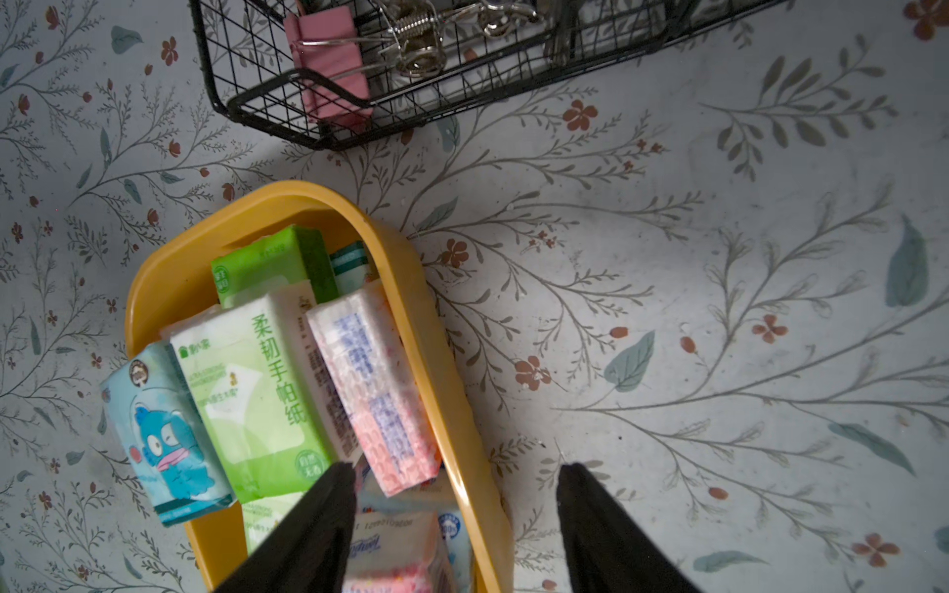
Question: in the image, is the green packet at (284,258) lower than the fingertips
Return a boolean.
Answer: false

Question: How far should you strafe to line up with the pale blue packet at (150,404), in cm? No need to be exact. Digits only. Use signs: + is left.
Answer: +14

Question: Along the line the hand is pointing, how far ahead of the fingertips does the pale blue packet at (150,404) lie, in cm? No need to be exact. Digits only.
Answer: 5

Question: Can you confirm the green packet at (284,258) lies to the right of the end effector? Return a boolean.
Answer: false

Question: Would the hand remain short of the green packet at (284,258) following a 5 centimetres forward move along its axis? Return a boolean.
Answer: true

